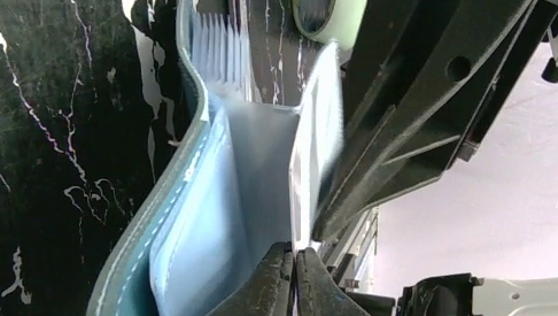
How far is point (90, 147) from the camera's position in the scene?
15.2 centimetres

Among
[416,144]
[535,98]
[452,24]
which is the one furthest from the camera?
[535,98]

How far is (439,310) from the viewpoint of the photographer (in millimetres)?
434

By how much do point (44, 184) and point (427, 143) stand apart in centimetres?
14.7

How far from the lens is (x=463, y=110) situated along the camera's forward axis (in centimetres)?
20.8

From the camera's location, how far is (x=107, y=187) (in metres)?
0.16

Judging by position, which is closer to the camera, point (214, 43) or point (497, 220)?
point (214, 43)

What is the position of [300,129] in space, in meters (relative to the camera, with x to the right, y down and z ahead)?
(0.006, -0.008, 0.147)

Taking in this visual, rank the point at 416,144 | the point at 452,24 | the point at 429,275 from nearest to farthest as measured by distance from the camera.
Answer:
the point at 452,24, the point at 416,144, the point at 429,275

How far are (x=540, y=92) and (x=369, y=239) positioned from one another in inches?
11.80

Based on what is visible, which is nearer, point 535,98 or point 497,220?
point 535,98

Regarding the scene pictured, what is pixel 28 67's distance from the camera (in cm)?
13.0

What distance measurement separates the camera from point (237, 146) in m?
0.15

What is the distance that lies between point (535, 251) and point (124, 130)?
67.9cm

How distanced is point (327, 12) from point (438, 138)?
0.14 m

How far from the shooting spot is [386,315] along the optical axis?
18.27 inches

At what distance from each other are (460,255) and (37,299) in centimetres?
68.9

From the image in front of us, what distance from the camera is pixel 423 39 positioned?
0.637 feet

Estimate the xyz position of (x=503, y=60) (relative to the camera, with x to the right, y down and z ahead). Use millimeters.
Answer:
(87, -38, 190)

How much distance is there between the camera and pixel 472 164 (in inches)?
27.04

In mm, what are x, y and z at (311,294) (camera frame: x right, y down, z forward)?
(7, 28, 100)

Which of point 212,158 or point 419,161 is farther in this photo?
point 419,161

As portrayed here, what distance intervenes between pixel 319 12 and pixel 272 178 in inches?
7.87
